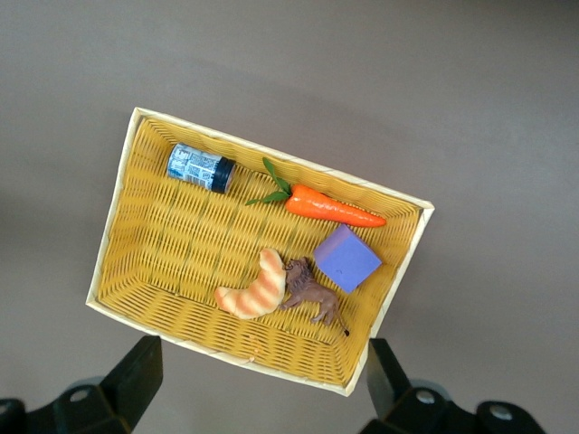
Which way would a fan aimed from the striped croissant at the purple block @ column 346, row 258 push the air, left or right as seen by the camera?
right
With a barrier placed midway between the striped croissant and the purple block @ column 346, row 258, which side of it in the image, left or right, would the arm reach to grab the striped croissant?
left
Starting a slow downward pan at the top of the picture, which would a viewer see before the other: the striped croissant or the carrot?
the carrot
